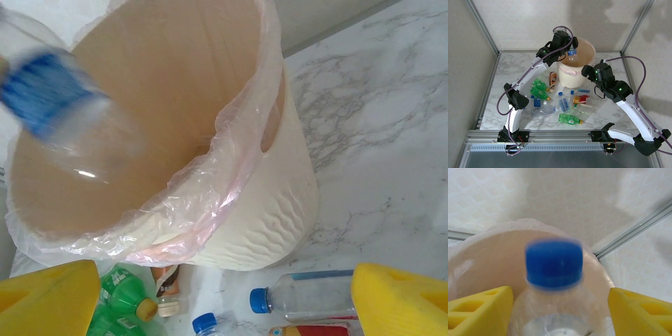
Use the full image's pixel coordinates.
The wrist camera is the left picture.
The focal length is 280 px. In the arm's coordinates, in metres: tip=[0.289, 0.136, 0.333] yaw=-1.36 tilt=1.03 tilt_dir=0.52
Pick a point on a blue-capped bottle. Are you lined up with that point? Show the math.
Blue-capped bottle: pixel (308, 295)
Where the gripper would land if lowered vertically: (339, 314)
Error right in the picture: about -0.035 m
Error up in the picture: about 0.024 m
Picture right, in the arm's axes = (cos(yaw), sin(yaw)) = (cos(-1.36), sin(-1.36)) = (0.209, -0.978)
Picture up, in the arm's axes = (-sin(yaw), cos(yaw)) = (0.978, 0.209)
Move = error right * picture right + error up * picture up = -0.035 * (0.209, -0.978) + 0.024 * (0.978, 0.209) = (0.016, 0.039) m
Target = tip + move = (0.289, 0.136) + (0.016, 0.039) = (0.305, 0.175) m
Length of the move = sqrt(0.016^2 + 0.039^2) = 0.042 m
Lined up (within 0.02 m)? 0.042 >= 0.02, so no
